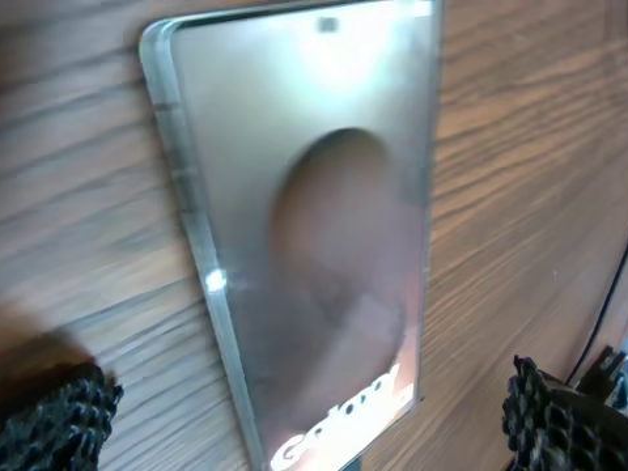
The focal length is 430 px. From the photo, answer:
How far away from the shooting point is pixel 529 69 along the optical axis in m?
0.172

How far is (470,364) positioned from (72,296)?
0.707ft

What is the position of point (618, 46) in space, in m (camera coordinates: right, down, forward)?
(0.159, -0.099, 0.221)

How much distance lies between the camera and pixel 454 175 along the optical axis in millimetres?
164

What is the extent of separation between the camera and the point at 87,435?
8.8 cm

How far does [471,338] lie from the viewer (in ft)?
0.752

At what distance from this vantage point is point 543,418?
0.083 metres

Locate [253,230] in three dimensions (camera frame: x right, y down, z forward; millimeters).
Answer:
(-15, -1, 102)

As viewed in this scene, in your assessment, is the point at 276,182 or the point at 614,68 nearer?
the point at 276,182

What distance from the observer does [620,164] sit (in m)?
0.293

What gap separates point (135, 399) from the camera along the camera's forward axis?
105 millimetres

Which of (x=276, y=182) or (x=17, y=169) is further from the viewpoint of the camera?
(x=276, y=182)

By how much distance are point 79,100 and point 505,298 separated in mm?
231

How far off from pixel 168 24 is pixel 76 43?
0.016 m

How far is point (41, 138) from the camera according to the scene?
75 millimetres

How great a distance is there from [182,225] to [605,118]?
0.255 metres

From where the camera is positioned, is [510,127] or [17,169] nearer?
[17,169]

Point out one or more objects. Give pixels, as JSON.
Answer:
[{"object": "phone", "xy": [310, 224]}]
